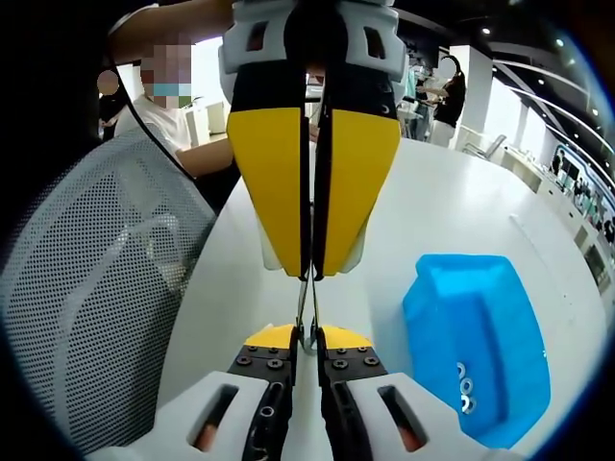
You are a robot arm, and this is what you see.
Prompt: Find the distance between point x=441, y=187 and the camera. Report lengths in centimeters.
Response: 33.9 cm

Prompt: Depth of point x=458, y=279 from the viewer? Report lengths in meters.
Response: 0.145 m

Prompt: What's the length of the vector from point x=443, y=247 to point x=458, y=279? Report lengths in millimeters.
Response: 80 mm

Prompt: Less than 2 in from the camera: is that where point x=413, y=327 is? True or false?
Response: False

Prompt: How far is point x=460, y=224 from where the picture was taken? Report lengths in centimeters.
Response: 25.2 cm

